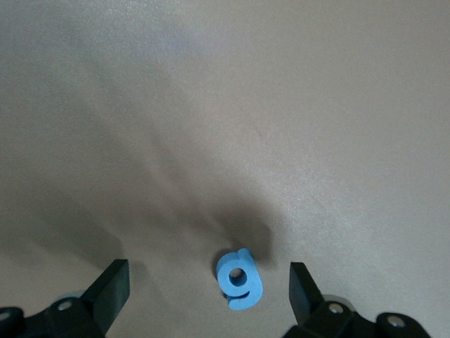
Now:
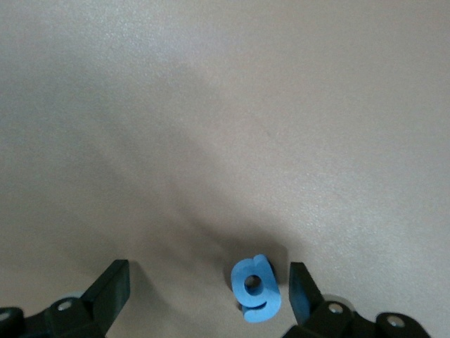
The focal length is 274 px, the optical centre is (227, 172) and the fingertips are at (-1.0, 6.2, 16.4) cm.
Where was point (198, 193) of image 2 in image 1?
[186, 183]
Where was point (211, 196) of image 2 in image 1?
[198, 187]
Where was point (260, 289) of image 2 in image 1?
[243, 280]
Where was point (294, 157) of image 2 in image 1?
[280, 159]
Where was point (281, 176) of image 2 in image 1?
[266, 176]
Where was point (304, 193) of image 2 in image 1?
[284, 195]
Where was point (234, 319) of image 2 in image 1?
[219, 307]
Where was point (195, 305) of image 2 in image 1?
[182, 292]
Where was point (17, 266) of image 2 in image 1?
out of view
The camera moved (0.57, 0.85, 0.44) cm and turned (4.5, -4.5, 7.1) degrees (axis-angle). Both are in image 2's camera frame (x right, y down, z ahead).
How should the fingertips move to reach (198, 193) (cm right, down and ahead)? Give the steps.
In image 1: (186, 183)
Lens distortion: small
With the camera's turn undone = (186, 183) rotated by (-4.5, 4.5, -7.1) degrees = (211, 208)
Parallax in y = 208 - 193 = 15 px
Pixels from centre = 208 - 172 = 36 px
Depth = (focal length * move down - pixels from centre * move ahead) / parallax = (274 * 0.85 - 36 * 0.44) / 15 = (232.9 - 15.84) / 15 = 217.06 / 15 = 14.5 cm
Right of the camera = (x - centre x) * depth / focal length = (198 - 227) * 14.5 / 274 = -1.5 cm
Down from the camera = (y - centre y) * depth / focal length = (193 - 172) * 14.5 / 274 = 1.1 cm
From the fingertips = (right, down, depth) - fingertips = (-1.5, 1.1, 14.5) - (-1.0, 6.2, 16.4) = (-0.5, -5.1, -1.9) cm
Between the fingers? no
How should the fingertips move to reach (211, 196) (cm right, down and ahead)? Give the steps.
In image 1: (198, 187)
Lens distortion: small
With the camera's turn undone = (198, 187) rotated by (-4.5, 4.5, -7.1) degrees = (223, 211)
Parallax in y = 211 - 196 = 15 px
Pixels from centre = 211 - 172 = 39 px
Depth = (focal length * move down - pixels from centre * move ahead) / parallax = (274 * 0.85 - 39 * 0.44) / 15 = (232.9 - 17.16) / 15 = 215.74 / 15 = 14.4 cm
Right of the camera = (x - centre x) * depth / focal length = (211 - 227) * 14.4 / 274 = -0.8 cm
Down from the camera = (y - centre y) * depth / focal length = (196 - 172) * 14.4 / 274 = 1.3 cm
From the fingertips = (right, down, depth) - fingertips = (-0.8, 1.3, 14.4) - (-1.0, 6.2, 16.4) = (0.2, -4.9, -2.0) cm
Between the fingers? no
